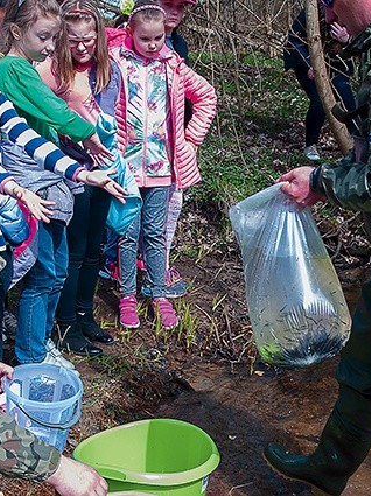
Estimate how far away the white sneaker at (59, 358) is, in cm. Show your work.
Edge pixels: (42, 361), (77, 371)
Real size parallel to the image plane ≈ 17.8 cm
Apparent size = √((77 − 42)² + (371 − 361)²) = 36 px
Focal length ≈ 810 px
Depth = focal length × real size / apparent size = 810 × 17.8 / 36 = 400.5 cm
